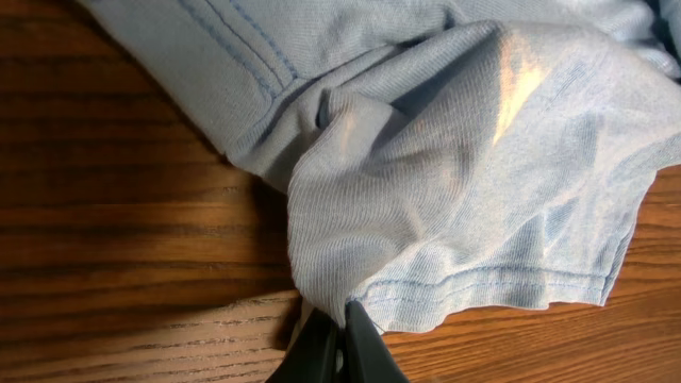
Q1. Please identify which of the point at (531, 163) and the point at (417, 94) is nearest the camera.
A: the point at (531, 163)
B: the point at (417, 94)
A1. B

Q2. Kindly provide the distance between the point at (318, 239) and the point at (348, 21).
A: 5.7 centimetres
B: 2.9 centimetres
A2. A

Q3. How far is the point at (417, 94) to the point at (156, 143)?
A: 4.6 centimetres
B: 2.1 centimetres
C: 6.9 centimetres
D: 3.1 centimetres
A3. C

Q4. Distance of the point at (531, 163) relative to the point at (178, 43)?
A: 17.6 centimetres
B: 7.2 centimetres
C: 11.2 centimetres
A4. C

